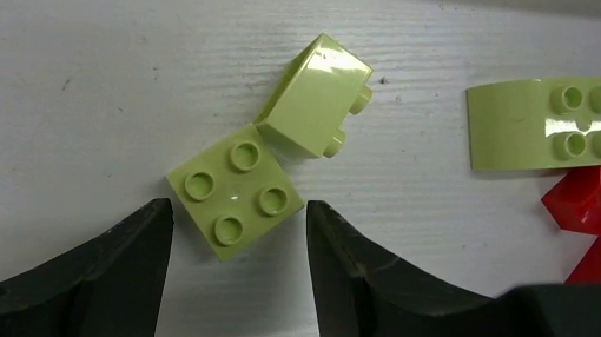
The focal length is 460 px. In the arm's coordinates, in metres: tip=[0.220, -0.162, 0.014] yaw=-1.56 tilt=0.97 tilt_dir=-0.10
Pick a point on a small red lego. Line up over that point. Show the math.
Small red lego: pixel (583, 203)
Spot straight below the gripper: (245, 210)
Offset right in the picture ≈ 0.122 m
Offset up in the picture ≈ 0.001 m
Picture right, in the arm's axes = (cos(yaw), sin(yaw)) = (cos(-1.56), sin(-1.56)) = (0.011, -1.000)
Picture up, in the arm's axes = (-sin(yaw), cos(yaw)) = (1.000, 0.011)
Move = offset right × picture right + offset up × picture up = 0.122 × (0.011, -1.000) + 0.001 × (1.000, 0.011) = (0.002, -0.122) m
New position = tip + move = (0.220, -0.162) + (0.002, -0.122) = (0.222, -0.284) m
Distance to move = √(0.002² + (-0.122)²) = 0.122 m
Lined up before moving (within 0.02 m)? 0.122 ≥ 0.02, so no
